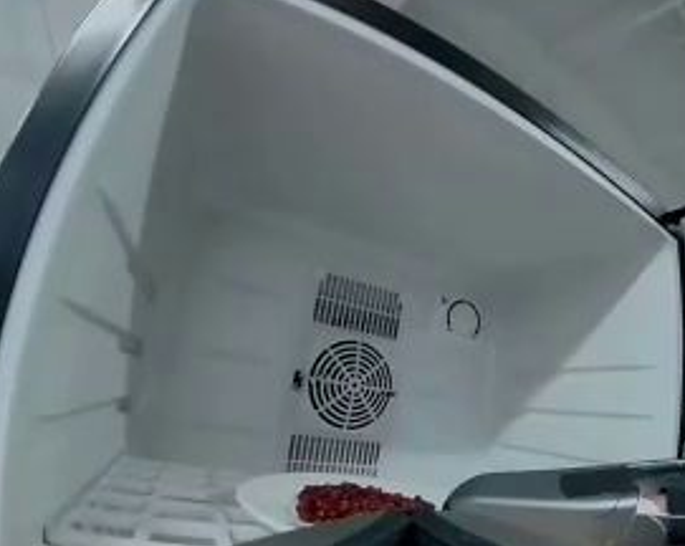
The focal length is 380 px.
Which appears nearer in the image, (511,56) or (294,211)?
(294,211)

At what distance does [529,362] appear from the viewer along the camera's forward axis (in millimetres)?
345

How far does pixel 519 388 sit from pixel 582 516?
263 millimetres

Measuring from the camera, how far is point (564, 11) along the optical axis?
6.198ft

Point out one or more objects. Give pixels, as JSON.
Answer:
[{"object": "food", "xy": [357, 504]}]

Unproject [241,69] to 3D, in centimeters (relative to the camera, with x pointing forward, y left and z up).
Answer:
(18.3, 5.1, 10.1)

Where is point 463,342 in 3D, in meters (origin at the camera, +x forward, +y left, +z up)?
(0.383, -0.128, -0.072)

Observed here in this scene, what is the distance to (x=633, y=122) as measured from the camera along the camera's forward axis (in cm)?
241.4

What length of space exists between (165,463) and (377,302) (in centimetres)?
22.7

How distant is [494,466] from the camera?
1.125 ft

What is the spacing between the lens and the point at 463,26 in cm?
222.2

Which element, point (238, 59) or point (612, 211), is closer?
point (238, 59)

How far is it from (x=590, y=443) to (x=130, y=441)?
0.36 m

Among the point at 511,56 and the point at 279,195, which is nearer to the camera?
the point at 279,195

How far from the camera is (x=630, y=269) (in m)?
0.27

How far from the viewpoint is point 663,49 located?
1.80 m

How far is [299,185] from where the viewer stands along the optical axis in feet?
0.93

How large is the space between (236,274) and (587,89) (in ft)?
9.95
